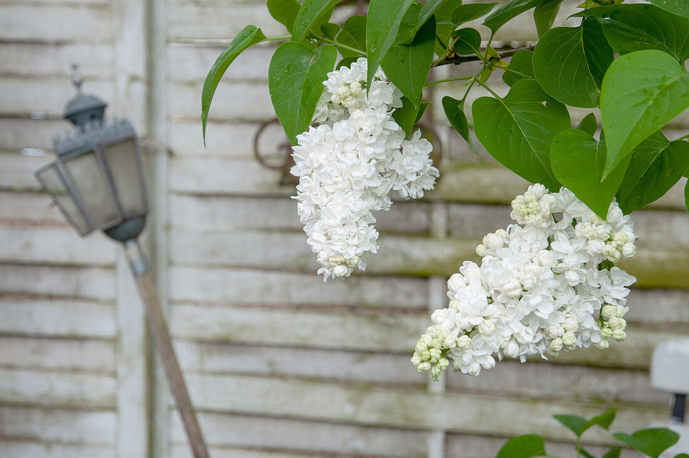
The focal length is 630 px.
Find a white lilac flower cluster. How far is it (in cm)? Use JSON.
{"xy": [535, 288], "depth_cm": 40.5}
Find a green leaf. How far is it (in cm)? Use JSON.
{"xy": [223, 64], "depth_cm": 43.4}
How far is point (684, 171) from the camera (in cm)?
41.5
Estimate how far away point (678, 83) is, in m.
0.337
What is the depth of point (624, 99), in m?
0.333
